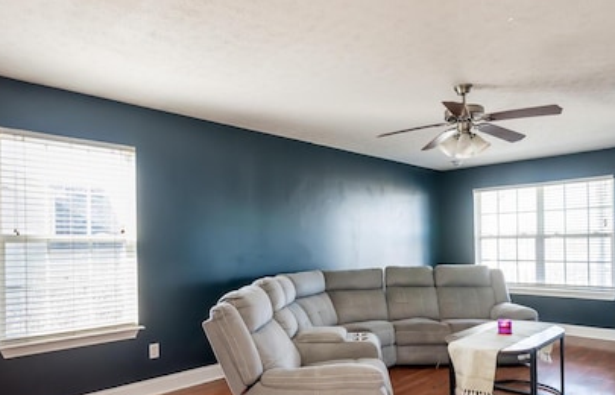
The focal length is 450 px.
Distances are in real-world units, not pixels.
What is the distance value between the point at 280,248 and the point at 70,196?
2.11 meters

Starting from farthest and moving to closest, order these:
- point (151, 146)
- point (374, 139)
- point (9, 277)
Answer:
point (374, 139), point (151, 146), point (9, 277)

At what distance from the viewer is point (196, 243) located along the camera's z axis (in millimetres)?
4257

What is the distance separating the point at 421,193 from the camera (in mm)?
6992

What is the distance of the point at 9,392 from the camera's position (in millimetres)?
3159

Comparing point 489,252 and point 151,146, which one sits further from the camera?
point 489,252

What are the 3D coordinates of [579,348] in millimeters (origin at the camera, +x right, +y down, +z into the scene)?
(3203, 1780, 4924)

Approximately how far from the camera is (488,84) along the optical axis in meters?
3.33

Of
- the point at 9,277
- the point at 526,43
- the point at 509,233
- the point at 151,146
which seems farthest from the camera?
the point at 509,233

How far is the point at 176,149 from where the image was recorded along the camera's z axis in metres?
4.24

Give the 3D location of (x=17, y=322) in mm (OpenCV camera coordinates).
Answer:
(-2049, 903, 3249)

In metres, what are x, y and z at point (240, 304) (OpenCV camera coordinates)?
(-0.41, 0.68, 2.79)

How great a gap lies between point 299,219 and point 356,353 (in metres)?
2.21

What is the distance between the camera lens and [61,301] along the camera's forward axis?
346cm

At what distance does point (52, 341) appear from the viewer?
3.33m

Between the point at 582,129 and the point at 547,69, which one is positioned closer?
the point at 547,69

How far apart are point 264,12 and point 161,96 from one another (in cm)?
168

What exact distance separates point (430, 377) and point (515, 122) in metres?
2.65

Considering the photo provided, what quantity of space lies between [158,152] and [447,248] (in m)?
4.88

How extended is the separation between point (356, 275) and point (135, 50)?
310 cm

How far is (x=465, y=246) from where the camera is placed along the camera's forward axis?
693 centimetres

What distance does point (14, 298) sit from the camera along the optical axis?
10.7ft
